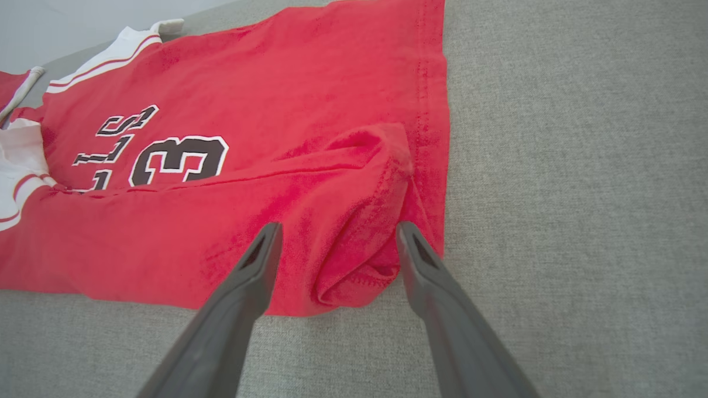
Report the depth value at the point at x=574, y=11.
~0.187 metres.
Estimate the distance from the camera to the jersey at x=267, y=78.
~0.209 metres.
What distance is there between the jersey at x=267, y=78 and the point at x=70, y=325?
~0.213 metres.
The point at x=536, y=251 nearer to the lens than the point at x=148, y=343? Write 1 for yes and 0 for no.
1
